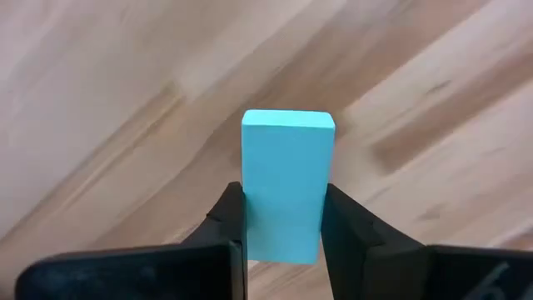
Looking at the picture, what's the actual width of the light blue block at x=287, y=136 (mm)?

28 mm.

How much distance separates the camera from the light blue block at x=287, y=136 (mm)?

86 mm.

